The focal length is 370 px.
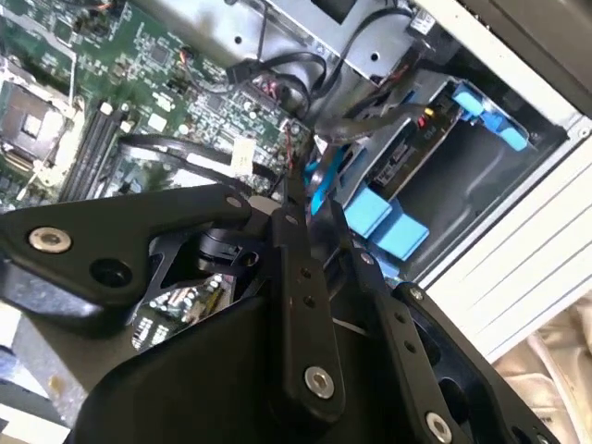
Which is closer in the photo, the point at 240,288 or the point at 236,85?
the point at 240,288

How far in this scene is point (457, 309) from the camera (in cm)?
45.0

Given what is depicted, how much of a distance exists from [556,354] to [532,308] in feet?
1.101

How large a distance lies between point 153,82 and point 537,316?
0.512 meters

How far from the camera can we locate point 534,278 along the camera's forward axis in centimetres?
42.9

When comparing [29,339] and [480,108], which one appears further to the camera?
[480,108]

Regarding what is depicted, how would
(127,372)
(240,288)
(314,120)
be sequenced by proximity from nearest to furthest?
(127,372) < (240,288) < (314,120)

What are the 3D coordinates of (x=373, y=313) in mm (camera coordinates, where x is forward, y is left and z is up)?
(92, -20, -23)

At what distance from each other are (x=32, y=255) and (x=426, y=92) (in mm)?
198

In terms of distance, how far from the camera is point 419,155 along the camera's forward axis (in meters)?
0.209

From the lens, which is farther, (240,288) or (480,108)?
(480,108)

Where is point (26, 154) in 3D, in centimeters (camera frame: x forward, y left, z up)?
(34.6, 25.6, 6.4)

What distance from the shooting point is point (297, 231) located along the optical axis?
0.362 ft

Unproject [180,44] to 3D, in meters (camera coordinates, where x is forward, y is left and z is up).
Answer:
(0.304, 0.095, 0.147)

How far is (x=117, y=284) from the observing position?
7.0 centimetres

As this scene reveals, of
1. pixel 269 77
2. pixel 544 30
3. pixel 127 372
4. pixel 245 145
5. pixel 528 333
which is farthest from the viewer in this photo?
pixel 528 333

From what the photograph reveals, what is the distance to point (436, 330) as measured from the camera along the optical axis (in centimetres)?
10.3

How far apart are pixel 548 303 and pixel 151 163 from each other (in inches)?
19.15

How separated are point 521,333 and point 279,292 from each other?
0.504 metres

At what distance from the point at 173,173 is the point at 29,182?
146 mm

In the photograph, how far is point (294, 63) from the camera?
31.3cm

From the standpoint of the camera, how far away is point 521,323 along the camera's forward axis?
46.2 centimetres

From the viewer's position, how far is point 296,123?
0.330 meters
